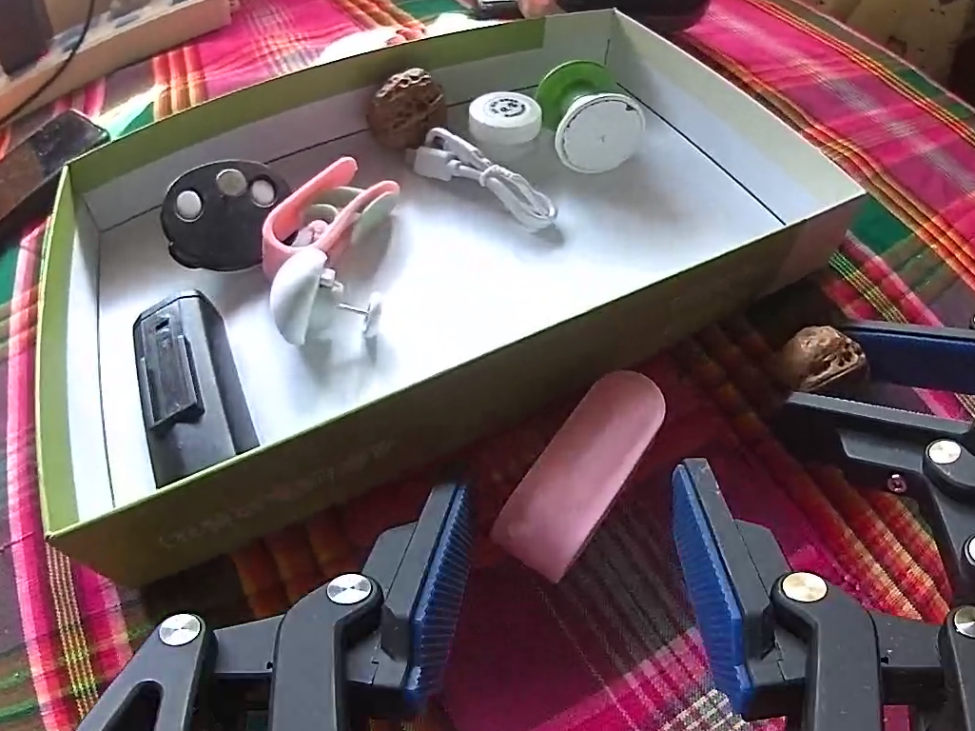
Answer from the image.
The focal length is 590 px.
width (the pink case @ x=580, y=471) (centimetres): 1.8
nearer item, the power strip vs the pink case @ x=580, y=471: pink case
